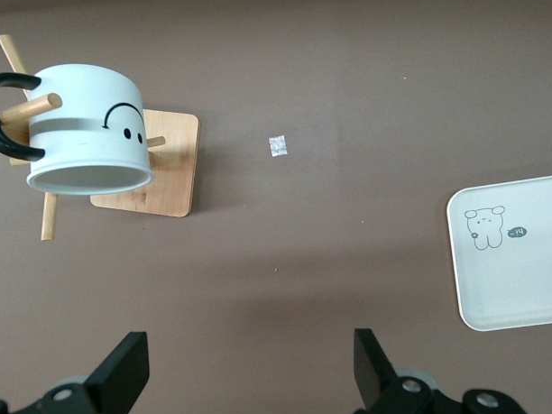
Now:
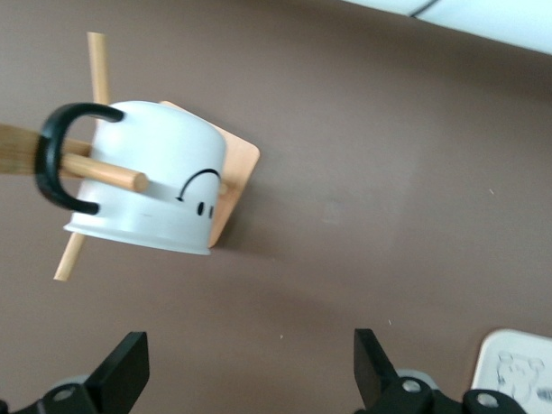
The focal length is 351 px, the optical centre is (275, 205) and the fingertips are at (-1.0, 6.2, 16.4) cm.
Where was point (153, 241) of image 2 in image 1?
[95, 160]
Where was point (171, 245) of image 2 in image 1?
[110, 162]
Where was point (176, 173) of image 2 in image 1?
[95, 109]
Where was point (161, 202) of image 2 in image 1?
[90, 132]
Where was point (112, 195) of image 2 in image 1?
[51, 138]
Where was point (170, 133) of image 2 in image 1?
[79, 80]
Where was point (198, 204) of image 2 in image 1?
[123, 130]
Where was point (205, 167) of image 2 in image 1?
[119, 101]
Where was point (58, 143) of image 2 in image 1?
out of view
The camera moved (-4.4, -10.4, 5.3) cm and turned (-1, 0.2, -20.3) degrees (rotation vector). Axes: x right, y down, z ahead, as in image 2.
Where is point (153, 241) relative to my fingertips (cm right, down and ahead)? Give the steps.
In image 1: (95, 160)
Lens distortion: small
Corrected for the turn = (95, 160) rotated by (1, -0.2, 20.3) degrees = (121, 94)
Shift in y = 94 - 241 = -147 px
Pixels from centre = 94 - 205 = -111 px
Depth = (focal length · move down - pixels from centre · move ahead) / shift = (351 · (-10.4) - (-111) · 5.3) / (-147) = (-3650.4 - (-588.3)) / (-147) = -3062.1 / (-147) = 20.8 cm
Right of the camera = (x - centre x) · depth / focal length = (153 - 275) · 20.8 / 351 = -7.2 cm
Down from the camera = (y - centre y) · depth / focal length = (241 - 205) · 20.8 / 351 = 2.1 cm
Offset = (right, down, depth) - fingertips = (-7.2, 2.1, 20.8) - (-1.0, 6.2, 16.4) = (-6.2, -4.1, 4.4) cm
Between the fingers? no
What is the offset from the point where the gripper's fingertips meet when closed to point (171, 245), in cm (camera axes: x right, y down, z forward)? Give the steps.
In image 1: (110, 162)
Lens distortion: small
Corrected for the turn = (110, 162) rotated by (1, -0.2, 20.3) degrees = (134, 101)
Shift in y = 101 - 245 = -144 px
Pixels from centre = 101 - 205 = -104 px
Depth = (focal length · move down - pixels from centre · move ahead) / shift = (351 · (-10.4) - (-104) · 5.3) / (-144) = (-3650.4 - (-551.2)) / (-144) = -3099.2 / (-144) = 21.5 cm
Right of the camera = (x - centre x) · depth / focal length = (171 - 275) · 21.5 / 351 = -6.4 cm
Down from the camera = (y - centre y) · depth / focal length = (245 - 205) · 21.5 / 351 = 2.5 cm
Offset = (right, down, depth) - fingertips = (-6.4, 2.5, 21.5) - (-1.0, 6.2, 16.4) = (-5.4, -3.7, 5.1) cm
Between the fingers? no
